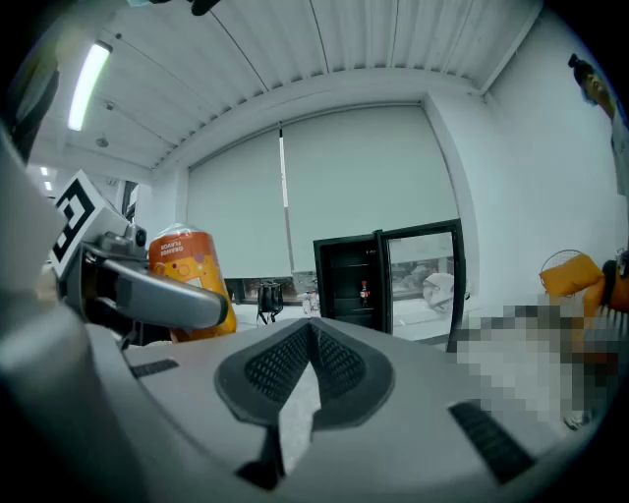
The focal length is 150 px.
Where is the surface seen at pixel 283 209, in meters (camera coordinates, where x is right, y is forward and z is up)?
(-0.324, 1.515, 0.419)

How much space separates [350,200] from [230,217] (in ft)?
4.68

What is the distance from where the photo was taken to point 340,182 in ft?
4.49

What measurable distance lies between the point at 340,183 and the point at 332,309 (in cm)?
114.5

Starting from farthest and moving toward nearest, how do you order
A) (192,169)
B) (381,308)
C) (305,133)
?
(192,169)
(305,133)
(381,308)

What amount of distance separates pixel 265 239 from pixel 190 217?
1.49 metres

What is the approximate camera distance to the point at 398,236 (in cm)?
65.5

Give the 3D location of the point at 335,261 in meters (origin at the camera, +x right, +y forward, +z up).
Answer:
(0.142, 0.975, -0.082)

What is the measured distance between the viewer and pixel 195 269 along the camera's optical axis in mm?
92

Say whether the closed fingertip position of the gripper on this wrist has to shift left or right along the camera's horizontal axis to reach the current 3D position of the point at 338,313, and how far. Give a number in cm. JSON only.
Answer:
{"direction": "right", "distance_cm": 19.1}

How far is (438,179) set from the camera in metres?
1.14

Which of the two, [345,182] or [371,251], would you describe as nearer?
[371,251]

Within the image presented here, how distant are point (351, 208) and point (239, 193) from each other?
4.407 ft

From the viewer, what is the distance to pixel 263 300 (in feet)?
4.94

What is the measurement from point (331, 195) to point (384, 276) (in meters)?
0.98

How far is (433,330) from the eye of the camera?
103.0 centimetres

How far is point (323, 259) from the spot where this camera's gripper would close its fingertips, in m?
0.78

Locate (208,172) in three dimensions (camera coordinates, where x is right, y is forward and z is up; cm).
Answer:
(-157.5, 179.8, 115.4)

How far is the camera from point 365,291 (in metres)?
0.90

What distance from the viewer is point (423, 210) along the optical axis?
1199mm

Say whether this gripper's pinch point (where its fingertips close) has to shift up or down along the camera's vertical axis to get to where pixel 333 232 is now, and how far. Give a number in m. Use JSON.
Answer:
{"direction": "up", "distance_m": 0.217}

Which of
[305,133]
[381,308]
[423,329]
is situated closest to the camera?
[381,308]

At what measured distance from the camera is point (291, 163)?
1486 mm

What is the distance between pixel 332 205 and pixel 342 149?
622 millimetres

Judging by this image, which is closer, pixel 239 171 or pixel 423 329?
pixel 423 329

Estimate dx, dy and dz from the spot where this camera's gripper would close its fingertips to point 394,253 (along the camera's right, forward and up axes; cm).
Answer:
(41.7, 59.8, 3.0)
